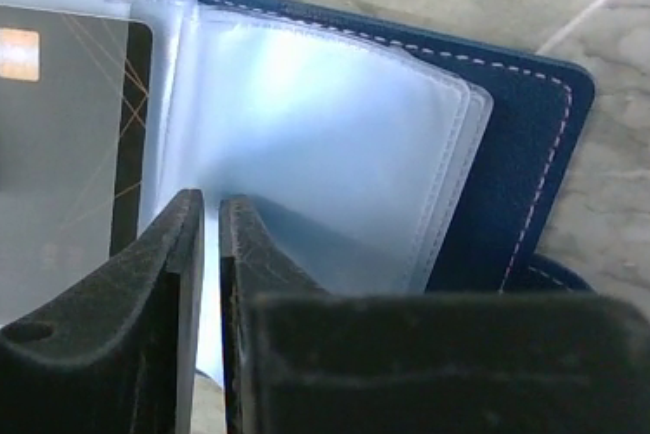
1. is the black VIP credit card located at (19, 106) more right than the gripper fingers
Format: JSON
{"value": false}
